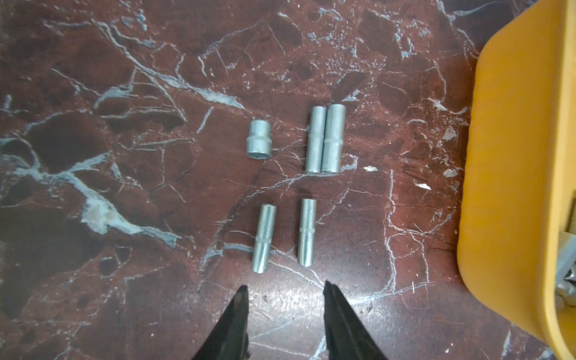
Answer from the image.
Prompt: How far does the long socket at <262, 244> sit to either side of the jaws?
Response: Left by 1.7 cm.

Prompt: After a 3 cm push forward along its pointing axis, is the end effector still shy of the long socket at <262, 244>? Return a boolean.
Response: True

